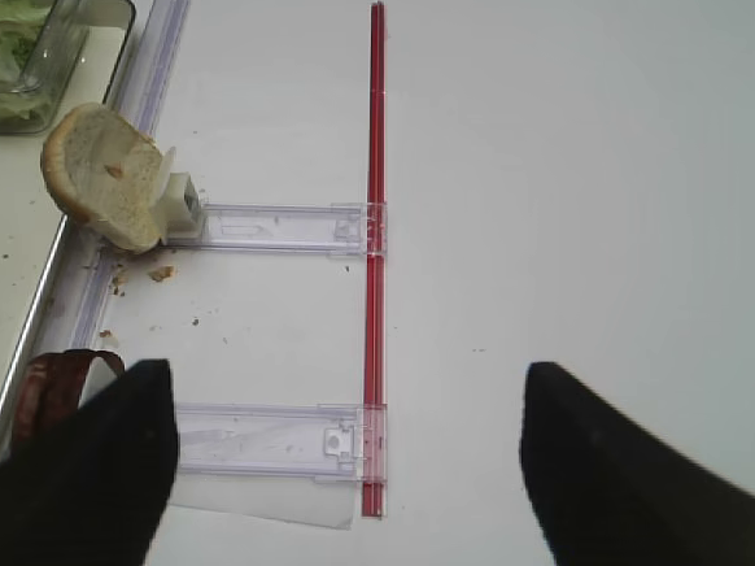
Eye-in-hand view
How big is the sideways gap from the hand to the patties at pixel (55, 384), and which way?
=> left 0.131 m
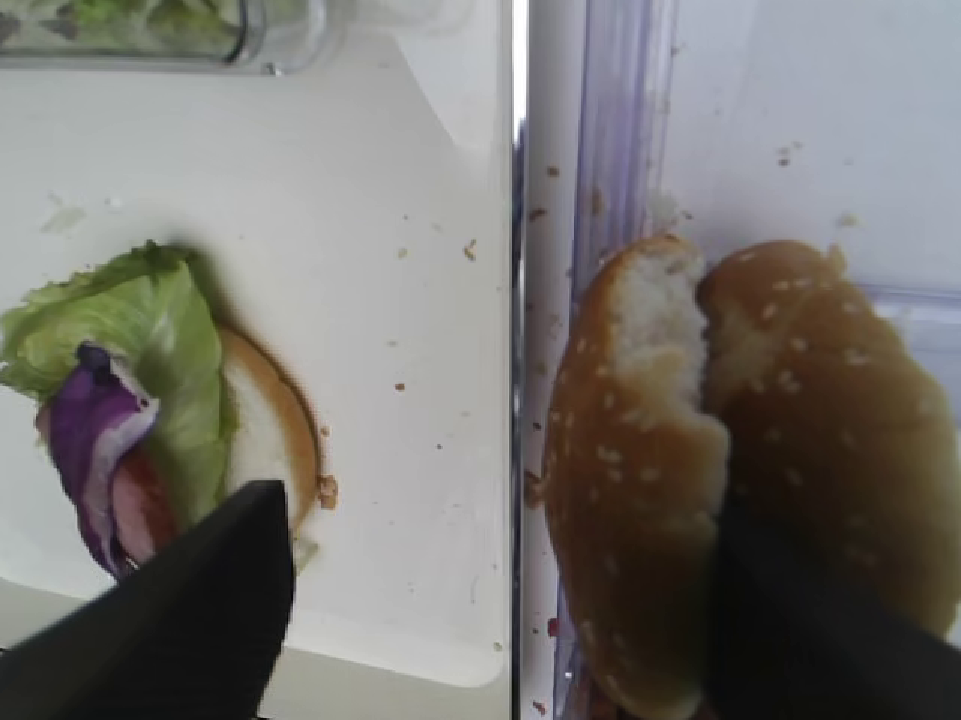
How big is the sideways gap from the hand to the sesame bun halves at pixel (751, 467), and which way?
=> right 0.038 m
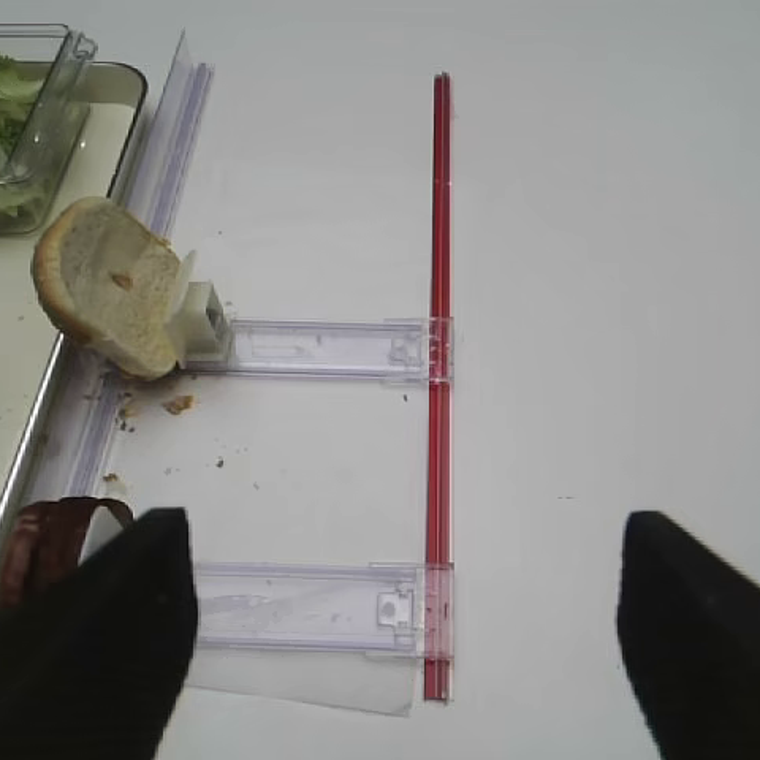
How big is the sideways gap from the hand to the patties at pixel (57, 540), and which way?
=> left 0.128 m
